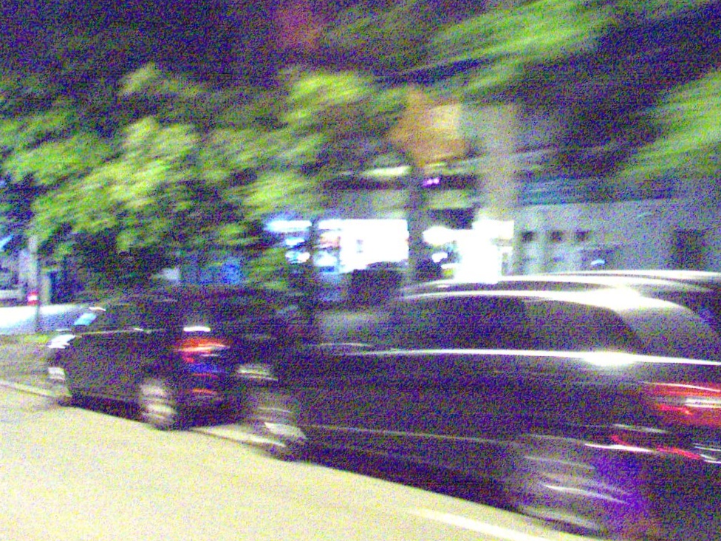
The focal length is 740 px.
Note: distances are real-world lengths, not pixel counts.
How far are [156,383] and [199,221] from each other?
5004 millimetres

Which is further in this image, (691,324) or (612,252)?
(612,252)

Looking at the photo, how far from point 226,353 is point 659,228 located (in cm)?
1670

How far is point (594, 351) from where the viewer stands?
4231mm

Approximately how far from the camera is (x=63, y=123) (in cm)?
1478

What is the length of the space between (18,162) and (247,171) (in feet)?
16.1

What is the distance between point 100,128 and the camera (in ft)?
58.1

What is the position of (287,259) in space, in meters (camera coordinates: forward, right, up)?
(11.89, -1.13, 0.17)

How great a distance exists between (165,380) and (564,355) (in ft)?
15.6

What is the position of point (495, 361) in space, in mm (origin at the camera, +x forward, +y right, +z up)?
(4666, 874, -570)

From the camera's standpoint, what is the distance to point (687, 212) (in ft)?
66.2

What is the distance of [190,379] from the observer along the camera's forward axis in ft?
24.6

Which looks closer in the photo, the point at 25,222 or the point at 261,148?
the point at 261,148

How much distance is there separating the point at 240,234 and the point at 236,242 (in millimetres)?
878

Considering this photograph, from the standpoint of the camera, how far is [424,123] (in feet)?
34.7

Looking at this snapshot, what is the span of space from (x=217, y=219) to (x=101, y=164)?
335cm

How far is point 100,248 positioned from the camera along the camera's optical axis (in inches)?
672

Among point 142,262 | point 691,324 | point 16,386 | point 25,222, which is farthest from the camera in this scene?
point 25,222

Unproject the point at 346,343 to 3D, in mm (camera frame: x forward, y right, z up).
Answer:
(6264, -100, -595)

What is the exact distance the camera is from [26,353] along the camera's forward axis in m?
17.5

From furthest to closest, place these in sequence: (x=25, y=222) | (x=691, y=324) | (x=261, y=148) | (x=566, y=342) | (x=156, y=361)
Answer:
1. (x=25, y=222)
2. (x=261, y=148)
3. (x=156, y=361)
4. (x=566, y=342)
5. (x=691, y=324)

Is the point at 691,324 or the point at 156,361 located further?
the point at 156,361

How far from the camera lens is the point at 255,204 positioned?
10651mm
